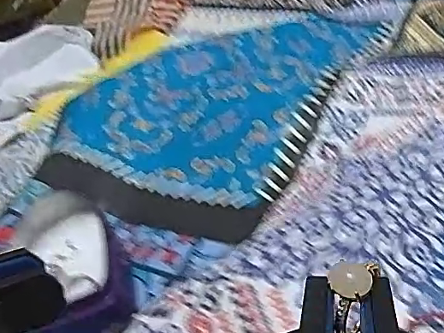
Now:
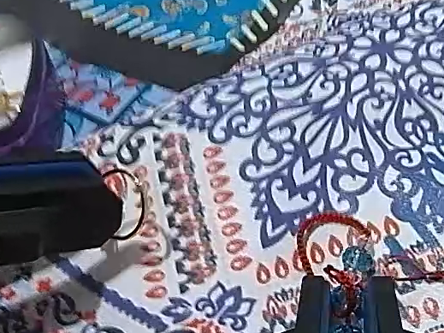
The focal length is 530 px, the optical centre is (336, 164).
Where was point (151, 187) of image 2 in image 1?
[232, 324]
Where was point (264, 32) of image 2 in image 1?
[286, 182]
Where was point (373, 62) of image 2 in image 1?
[377, 206]
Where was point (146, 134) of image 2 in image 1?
[220, 286]
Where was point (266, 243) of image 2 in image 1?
out of view
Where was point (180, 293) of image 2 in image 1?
out of view
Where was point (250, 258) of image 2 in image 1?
out of view
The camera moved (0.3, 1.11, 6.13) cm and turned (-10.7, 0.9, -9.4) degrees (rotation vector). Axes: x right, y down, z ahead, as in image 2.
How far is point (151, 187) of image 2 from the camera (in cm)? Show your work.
In image 1: (232, 324)
Lens distortion: too large to triangulate
Depth ≈ 15.1 cm
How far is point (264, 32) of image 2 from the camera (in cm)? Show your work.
In image 1: (286, 182)
Lens distortion: too large to triangulate
Depth ≈ 25.6 cm
